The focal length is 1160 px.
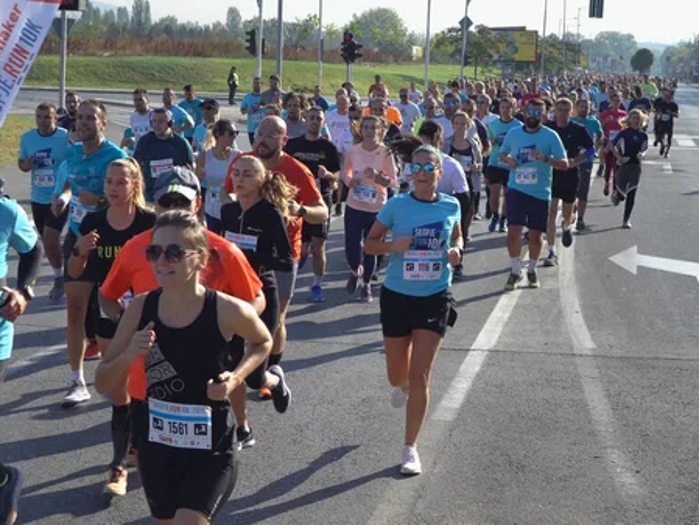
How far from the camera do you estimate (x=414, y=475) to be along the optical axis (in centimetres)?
661

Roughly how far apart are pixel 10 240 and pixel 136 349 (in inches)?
63.1

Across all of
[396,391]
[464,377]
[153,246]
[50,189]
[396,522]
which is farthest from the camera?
[50,189]

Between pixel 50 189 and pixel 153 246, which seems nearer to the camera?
pixel 153 246

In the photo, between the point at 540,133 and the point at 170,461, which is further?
the point at 540,133

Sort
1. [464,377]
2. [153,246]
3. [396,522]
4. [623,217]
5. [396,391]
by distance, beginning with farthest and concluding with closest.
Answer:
[623,217] → [464,377] → [396,391] → [396,522] → [153,246]

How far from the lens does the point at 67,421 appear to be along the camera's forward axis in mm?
7419

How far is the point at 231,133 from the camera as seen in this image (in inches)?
389

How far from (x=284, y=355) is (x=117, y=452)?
11.2 feet

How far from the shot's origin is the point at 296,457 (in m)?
6.88

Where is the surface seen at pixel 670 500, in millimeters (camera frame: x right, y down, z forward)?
(1743, 1295, 6347)

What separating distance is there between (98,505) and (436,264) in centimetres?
237

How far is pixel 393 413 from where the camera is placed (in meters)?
7.89

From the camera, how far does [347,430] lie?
24.5ft

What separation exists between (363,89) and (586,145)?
62.8 metres

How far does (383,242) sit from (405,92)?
16.5 meters

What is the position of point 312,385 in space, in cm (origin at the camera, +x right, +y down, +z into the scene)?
(-28, 91, 857)

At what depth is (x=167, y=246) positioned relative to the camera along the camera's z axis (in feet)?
14.1

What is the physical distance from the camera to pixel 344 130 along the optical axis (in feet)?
57.8

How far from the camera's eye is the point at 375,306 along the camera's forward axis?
11631 millimetres

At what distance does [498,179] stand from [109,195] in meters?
9.41

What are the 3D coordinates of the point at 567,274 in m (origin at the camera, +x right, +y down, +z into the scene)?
(2.57, 0.15, 13.76)

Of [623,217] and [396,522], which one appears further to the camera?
[623,217]
